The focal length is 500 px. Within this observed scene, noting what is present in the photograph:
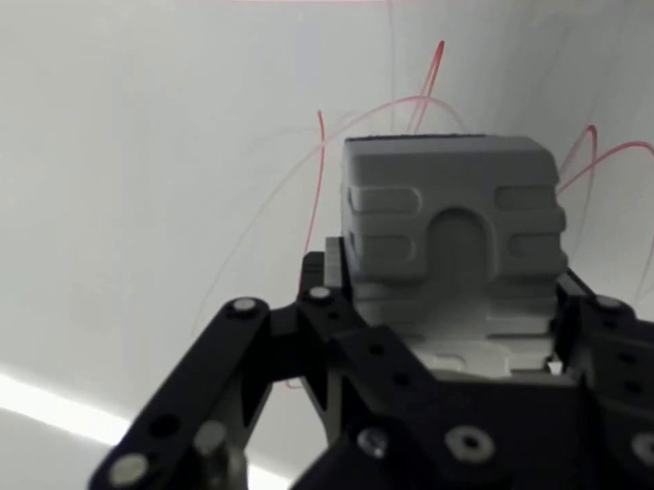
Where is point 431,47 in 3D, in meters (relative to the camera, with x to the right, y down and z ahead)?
(0.058, -0.109, 0.276)

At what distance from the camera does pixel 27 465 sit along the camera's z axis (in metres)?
0.366

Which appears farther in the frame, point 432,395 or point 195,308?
point 195,308

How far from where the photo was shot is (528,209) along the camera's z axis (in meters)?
0.134

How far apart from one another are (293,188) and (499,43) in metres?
0.139

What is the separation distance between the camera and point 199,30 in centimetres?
28.4

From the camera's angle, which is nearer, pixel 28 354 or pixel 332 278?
pixel 332 278

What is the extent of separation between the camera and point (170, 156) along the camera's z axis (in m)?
0.301

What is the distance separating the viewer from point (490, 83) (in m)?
0.277

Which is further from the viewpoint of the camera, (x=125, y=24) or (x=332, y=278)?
(x=125, y=24)

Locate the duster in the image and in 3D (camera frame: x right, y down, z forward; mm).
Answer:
[456, 235], at (35, -3, 135)

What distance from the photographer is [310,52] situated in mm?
282

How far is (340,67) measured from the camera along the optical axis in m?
0.282

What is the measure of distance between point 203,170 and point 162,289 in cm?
8.4

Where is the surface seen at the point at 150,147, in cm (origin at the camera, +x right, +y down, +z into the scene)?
(-10.7, -5.9, 30.1)

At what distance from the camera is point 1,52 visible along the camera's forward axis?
0.294 meters

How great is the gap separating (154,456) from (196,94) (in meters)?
0.250
